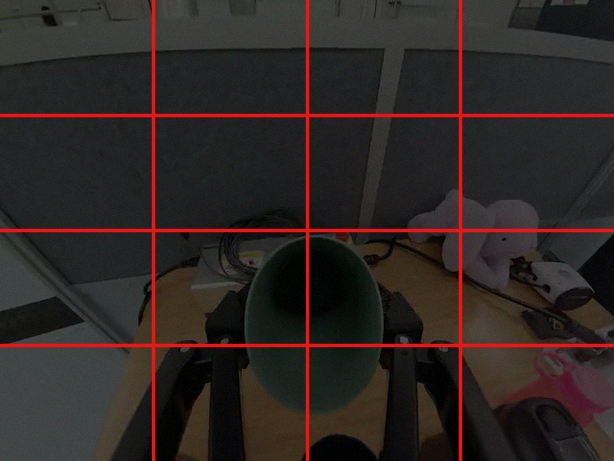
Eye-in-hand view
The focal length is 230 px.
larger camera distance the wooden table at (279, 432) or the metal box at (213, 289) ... The metal box
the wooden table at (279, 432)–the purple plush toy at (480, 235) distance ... 530mm
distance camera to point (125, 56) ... 365mm
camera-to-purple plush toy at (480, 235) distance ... 485mm
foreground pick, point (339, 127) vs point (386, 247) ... Point (339, 127)
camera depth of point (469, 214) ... 511mm
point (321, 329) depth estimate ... 173mm
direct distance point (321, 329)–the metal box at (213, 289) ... 348mm
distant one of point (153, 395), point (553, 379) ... Point (553, 379)
